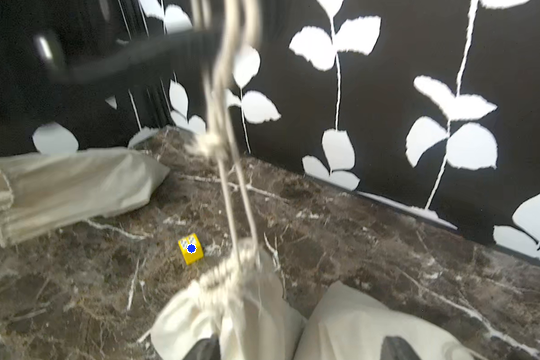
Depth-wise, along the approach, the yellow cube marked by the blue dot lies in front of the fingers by 32.8 centimetres.
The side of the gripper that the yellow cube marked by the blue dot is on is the left.
